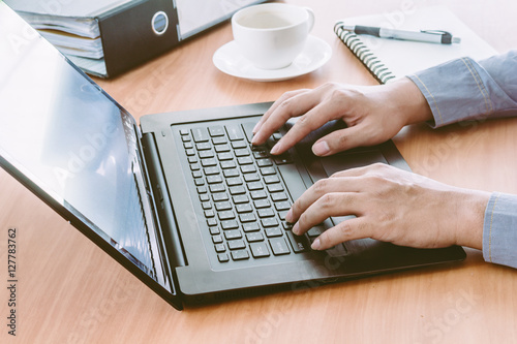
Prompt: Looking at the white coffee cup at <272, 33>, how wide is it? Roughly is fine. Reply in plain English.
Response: That'd be about 0.08 metres.

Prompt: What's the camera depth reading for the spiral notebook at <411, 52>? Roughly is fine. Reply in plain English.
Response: The spiral notebook at <411, 52> sits about 1.04 metres away.

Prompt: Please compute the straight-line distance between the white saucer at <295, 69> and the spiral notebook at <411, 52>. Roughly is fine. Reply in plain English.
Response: Roughly 0.14 metres in a straight line.

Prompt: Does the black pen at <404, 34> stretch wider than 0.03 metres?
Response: no

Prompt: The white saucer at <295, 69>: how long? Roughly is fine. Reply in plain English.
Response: 0.14 metres, roughly.

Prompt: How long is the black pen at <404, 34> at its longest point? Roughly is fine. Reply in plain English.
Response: 0.15 metres, roughly.

